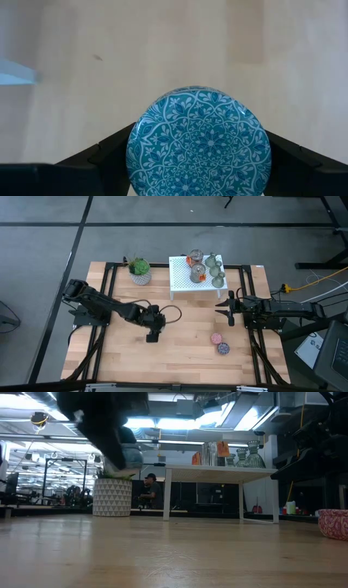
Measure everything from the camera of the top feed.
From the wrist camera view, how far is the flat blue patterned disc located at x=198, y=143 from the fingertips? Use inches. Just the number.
1.5
